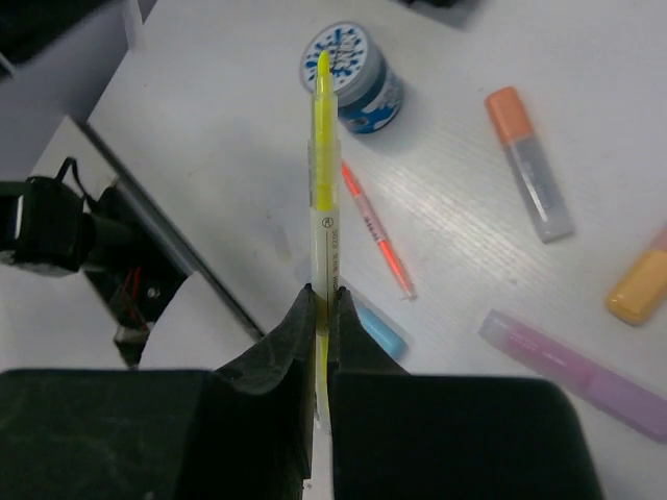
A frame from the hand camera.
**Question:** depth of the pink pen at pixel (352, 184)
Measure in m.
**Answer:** 0.364

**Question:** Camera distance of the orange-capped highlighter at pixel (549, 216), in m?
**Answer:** 0.282

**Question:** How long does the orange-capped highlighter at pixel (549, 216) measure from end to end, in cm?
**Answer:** 11.8

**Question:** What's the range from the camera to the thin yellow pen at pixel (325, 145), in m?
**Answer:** 0.122

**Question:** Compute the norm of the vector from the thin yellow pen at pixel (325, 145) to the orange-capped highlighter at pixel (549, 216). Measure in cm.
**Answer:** 21.9

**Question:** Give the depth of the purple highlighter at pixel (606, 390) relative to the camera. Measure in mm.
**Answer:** 244

